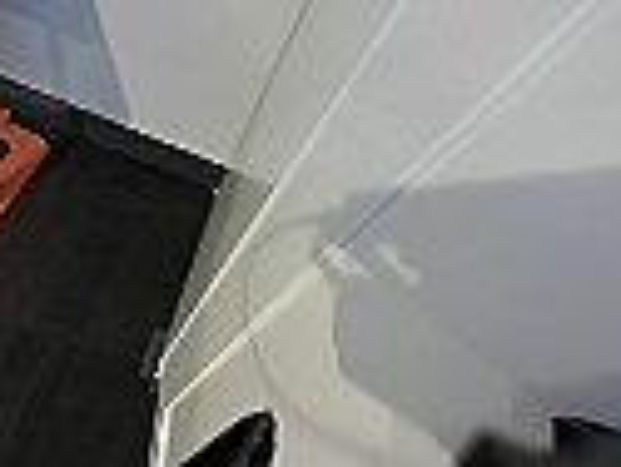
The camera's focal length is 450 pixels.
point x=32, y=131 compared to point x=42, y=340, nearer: point x=42, y=340
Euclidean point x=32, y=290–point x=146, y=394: 315 mm
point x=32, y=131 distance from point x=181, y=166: 354 mm
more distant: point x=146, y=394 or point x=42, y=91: point x=42, y=91
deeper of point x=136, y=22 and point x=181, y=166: point x=181, y=166
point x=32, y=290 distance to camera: 929 mm
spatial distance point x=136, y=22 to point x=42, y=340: 661 mm
